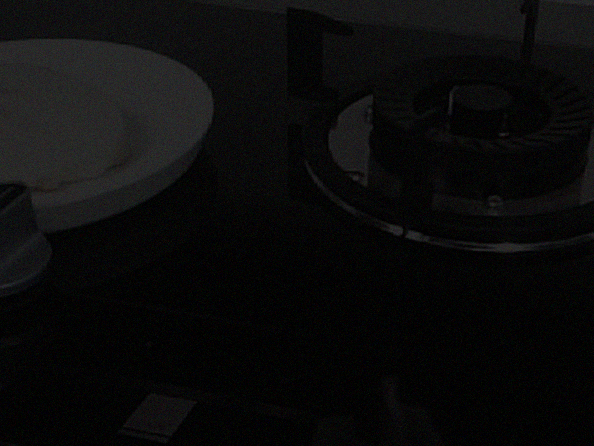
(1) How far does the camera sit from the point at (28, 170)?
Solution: 427 mm
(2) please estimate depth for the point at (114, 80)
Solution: 515 mm
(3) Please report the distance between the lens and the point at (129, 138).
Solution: 468 mm
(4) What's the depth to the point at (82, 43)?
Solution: 533 mm
